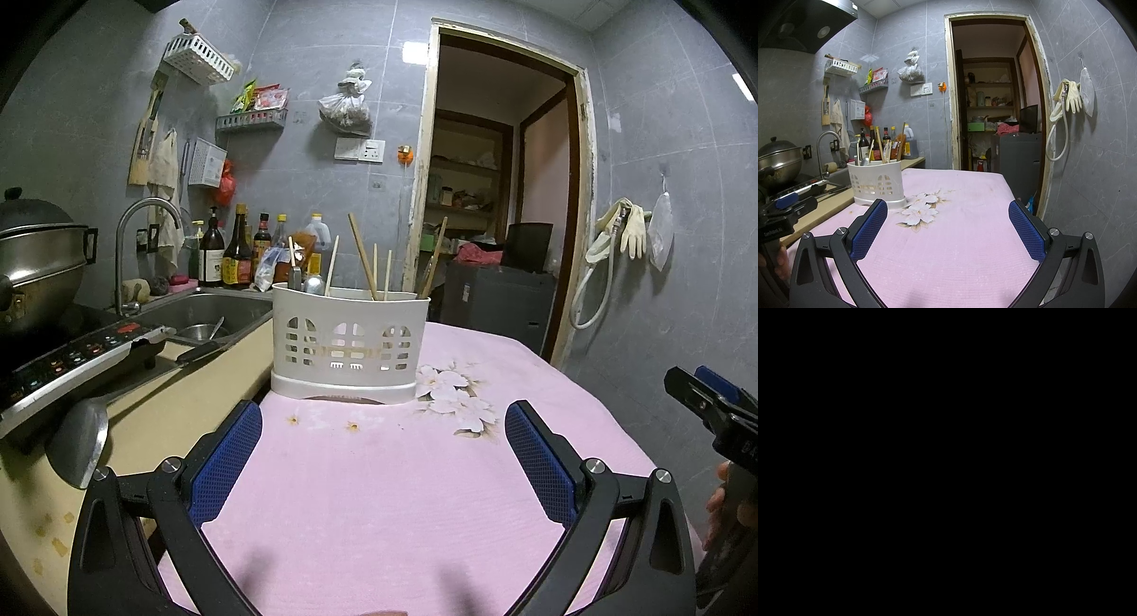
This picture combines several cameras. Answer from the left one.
[INFO] deeper of the sink at [208, 313] and the pink flowered tablecloth at [389, 483]: the sink
[INFO] camera-to-spot at pixel [264, 317] distance: 59 centimeters
[INFO] the white slotted utensil holder at [349, 348]/the spot at pixel [439, 371] closer to camera: the white slotted utensil holder at [349, 348]
[INFO] front-most of the spot at pixel [242, 510], the spot at pixel [478, 238]: the spot at pixel [242, 510]
[INFO] which nearer the spot at pixel [561, 147] or the spot at pixel [535, 380]: the spot at pixel [535, 380]
[INFO] camera range to the spot at pixel [378, 400]: 34 centimeters
[INFO] Euclidean the pink flowered tablecloth at [389, 483]–the white slotted utensil holder at [349, 348]: 16 centimeters
